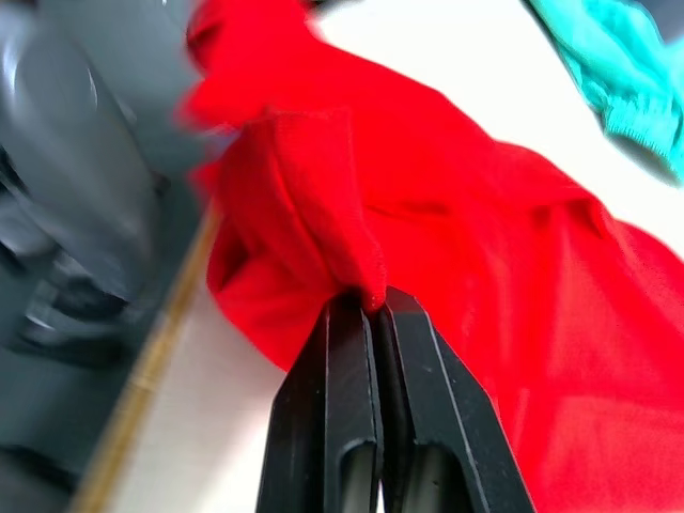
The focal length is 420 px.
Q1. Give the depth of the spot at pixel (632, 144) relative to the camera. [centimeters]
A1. 39.2

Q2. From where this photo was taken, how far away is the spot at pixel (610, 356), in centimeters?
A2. 21.1

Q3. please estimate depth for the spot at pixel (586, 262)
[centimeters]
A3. 24.3

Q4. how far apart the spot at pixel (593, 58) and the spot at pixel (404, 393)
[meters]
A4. 0.470

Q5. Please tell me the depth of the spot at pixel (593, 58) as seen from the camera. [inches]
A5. 16.1

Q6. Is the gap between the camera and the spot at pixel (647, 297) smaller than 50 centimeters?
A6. yes

